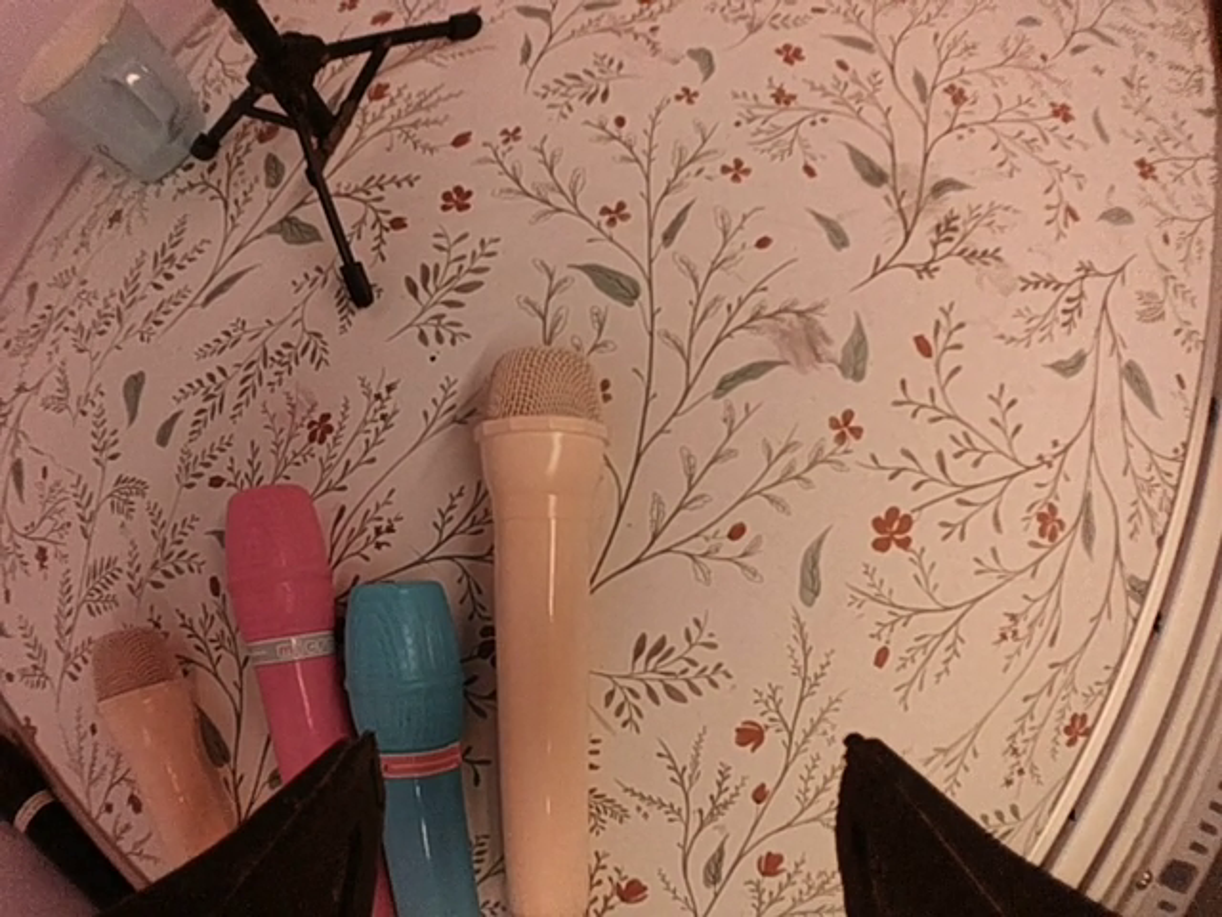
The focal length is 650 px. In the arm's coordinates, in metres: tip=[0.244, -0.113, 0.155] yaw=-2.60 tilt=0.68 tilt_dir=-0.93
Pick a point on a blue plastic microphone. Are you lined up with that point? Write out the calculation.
Blue plastic microphone: at (401, 644)
Where the gripper would land, going straight down: (641, 672)
Error right in the picture ≈ -0.081 m
Error up in the picture ≈ 0.011 m
Picture right, in the arm's axes = (cos(yaw), sin(yaw)) = (cos(-2.60), sin(-2.60)) = (-0.857, -0.516)
Picture up, in the arm's axes = (-sin(yaw), cos(yaw)) = (0.516, -0.857)
Move = error right · picture right + error up · picture up = -0.081 · (-0.857, -0.516) + 0.011 · (0.516, -0.857) = (0.075, 0.032) m
New position = tip + move = (0.244, -0.113) + (0.075, 0.032) = (0.319, -0.081) m
Distance to move = √(0.075² + 0.032²) = 0.082 m
Lined up (within 0.02 m)? 0.082 ≥ 0.02, so no
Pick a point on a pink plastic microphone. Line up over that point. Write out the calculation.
Pink plastic microphone: at (281, 593)
Where the gripper would land, going straight down: (641, 672)
Error right in the picture ≈ -0.133 m
Error up in the picture ≈ 0.027 m
Picture right, in the arm's axes = (cos(yaw), sin(yaw)) = (cos(-2.60), sin(-2.60)) = (-0.857, -0.516)
Picture up, in the arm's axes = (-sin(yaw), cos(yaw)) = (0.516, -0.857)
Move = error right · picture right + error up · picture up = -0.133 · (-0.857, -0.516) + 0.027 · (0.516, -0.857) = (0.128, 0.045) m
New position = tip + move = (0.244, -0.113) + (0.128, 0.045) = (0.372, -0.068) m
Distance to move = √(0.128² + 0.045²) = 0.136 m
Lined up before the move (within 0.02 m)? 0.136 ≥ 0.02, so no
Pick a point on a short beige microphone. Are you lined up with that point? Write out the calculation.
Short beige microphone: at (146, 705)
Where the gripper would land, going straight down: (641, 672)
Error right in the picture ≈ -0.207 m
Error up in the picture ≈ -0.027 m
Picture right, in the arm's axes = (cos(yaw), sin(yaw)) = (cos(-2.60), sin(-2.60)) = (-0.857, -0.516)
Picture up, in the arm's axes = (-sin(yaw), cos(yaw)) = (0.516, -0.857)
Move = error right · picture right + error up · picture up = -0.207 · (-0.857, -0.516) + (-0.027) · (0.516, -0.857) = (0.163, 0.130) m
New position = tip + move = (0.244, -0.113) + (0.163, 0.130) = (0.407, 0.017) m
Distance to move = √(0.163² + 0.130²) = 0.208 m
Lined up (within 0.02 m)? 0.208 ≥ 0.02, so no
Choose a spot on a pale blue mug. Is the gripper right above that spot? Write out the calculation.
Pale blue mug: at (104, 81)
Where the gripper would land, going straight down: (641, 672)
Error right in the picture ≈ -0.270 m
Error up in the picture ≈ 0.273 m
Picture right, in the arm's axes = (cos(yaw), sin(yaw)) = (cos(-2.60), sin(-2.60)) = (-0.857, -0.516)
Picture up, in the arm's axes = (-sin(yaw), cos(yaw)) = (0.516, -0.857)
Move = error right · picture right + error up · picture up = -0.270 · (-0.857, -0.516) + 0.273 · (0.516, -0.857) = (0.372, -0.095) m
New position = tip + move = (0.244, -0.113) + (0.372, -0.095) = (0.616, -0.208) m
Distance to move = √(0.372² + (-0.095)²) = 0.384 m
Lined up (within 0.02 m)? 0.384 ≥ 0.02, so no
